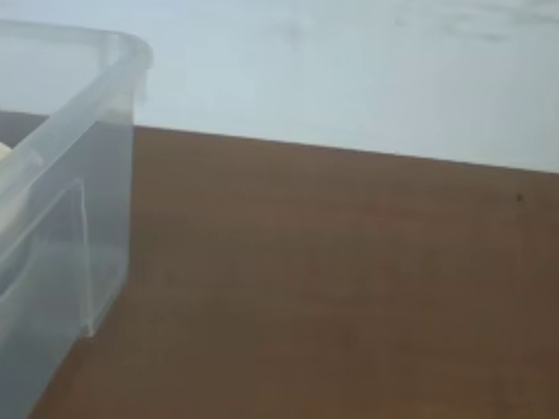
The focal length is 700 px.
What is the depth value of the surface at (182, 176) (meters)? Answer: About 0.559 m.
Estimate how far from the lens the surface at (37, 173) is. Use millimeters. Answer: About 270 mm.
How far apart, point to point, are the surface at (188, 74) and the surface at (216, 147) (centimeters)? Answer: About 6.7 cm.
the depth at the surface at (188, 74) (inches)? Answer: About 24.3 in.
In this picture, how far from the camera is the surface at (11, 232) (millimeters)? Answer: About 291 mm.
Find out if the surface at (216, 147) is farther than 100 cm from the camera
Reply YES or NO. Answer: NO.
